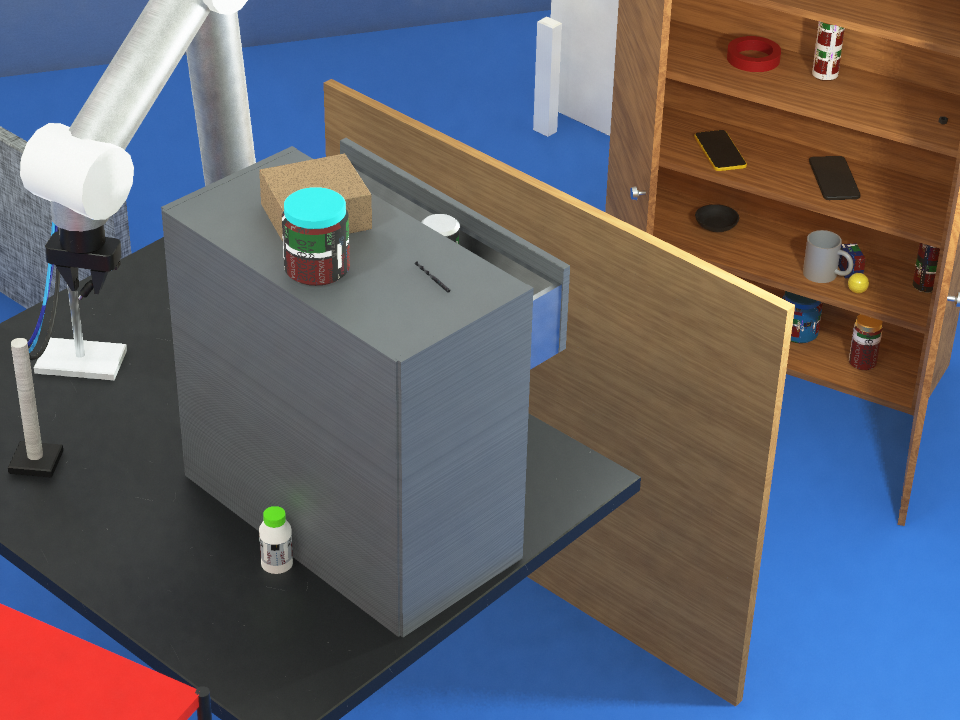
- distance camera to the point at <428, 545> (centimetres): 275
- the jar @ <315, 236> depth value (centimetres): 260
- the bottle @ <275, 541> depth (from camera) (centimetres): 287
- farther object (the point at <181, 41> | the point at <524, 589>): point at <524, 589>
- depth reading for the point at <496, 535> (centimetres): 286
- range to the point at <413, 514> (centimetres): 269
